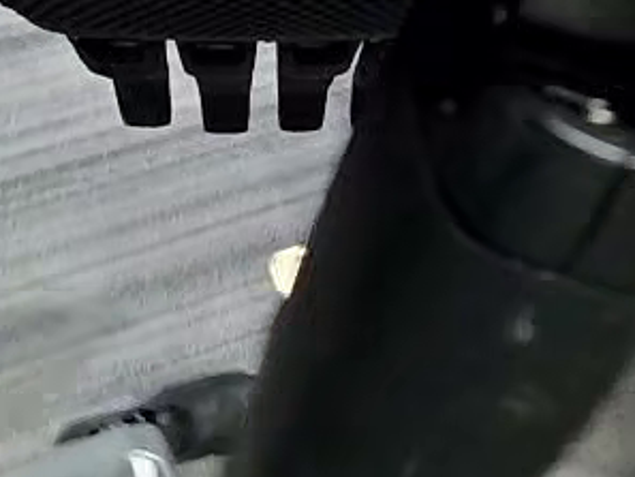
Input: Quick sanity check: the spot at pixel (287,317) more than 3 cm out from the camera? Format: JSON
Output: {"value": true}
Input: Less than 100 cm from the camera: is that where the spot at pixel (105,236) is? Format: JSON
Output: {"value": true}
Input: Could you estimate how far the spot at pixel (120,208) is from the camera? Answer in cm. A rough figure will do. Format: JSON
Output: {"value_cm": 61}
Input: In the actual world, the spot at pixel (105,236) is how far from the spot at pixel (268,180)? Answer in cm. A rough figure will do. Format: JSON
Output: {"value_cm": 16}
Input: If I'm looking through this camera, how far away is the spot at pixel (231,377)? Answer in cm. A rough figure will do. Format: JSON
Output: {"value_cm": 58}
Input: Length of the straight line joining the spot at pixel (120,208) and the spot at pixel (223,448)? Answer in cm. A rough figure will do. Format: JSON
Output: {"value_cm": 24}
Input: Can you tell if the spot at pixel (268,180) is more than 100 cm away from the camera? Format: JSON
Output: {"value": false}
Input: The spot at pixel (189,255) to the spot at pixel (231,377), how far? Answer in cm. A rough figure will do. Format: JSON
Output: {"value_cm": 12}
